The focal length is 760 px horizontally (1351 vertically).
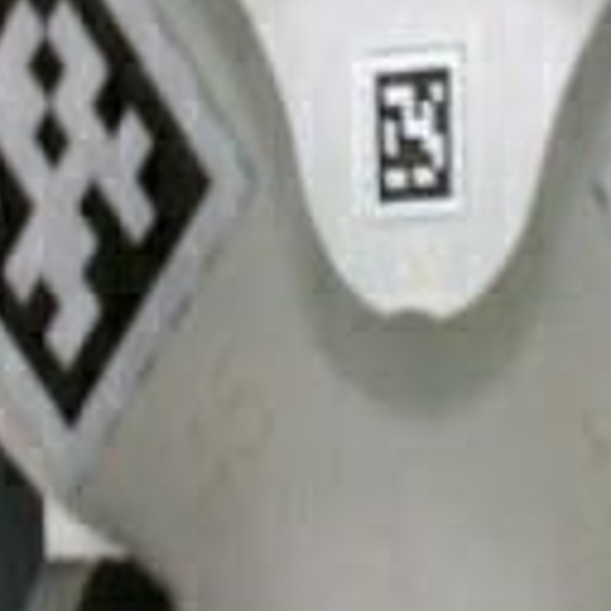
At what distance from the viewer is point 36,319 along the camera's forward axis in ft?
0.220

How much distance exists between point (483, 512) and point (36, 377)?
4.1 centimetres

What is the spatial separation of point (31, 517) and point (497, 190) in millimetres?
141

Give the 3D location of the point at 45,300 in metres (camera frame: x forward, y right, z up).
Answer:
(0.066, -0.022, 0.000)

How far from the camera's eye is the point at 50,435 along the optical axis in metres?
0.069

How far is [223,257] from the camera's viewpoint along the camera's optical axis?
6.5 cm

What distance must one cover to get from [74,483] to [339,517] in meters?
0.024

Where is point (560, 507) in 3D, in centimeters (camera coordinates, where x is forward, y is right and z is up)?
(7.0, 2.4, -1.1)

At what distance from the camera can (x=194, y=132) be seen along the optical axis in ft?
0.206

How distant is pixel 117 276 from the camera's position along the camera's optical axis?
66 millimetres

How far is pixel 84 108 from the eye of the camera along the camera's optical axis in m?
0.063

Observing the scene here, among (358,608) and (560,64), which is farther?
(560,64)

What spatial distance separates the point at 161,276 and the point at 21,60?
0.015 meters

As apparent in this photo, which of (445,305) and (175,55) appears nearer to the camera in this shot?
(175,55)

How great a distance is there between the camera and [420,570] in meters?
0.073

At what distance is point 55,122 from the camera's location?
0.207 ft

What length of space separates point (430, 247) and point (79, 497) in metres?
0.143

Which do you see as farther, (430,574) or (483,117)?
(483,117)

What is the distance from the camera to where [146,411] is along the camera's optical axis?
69mm

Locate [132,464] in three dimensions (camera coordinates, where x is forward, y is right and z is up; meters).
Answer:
(0.071, -0.015, -0.008)

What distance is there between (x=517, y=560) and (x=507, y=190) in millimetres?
134
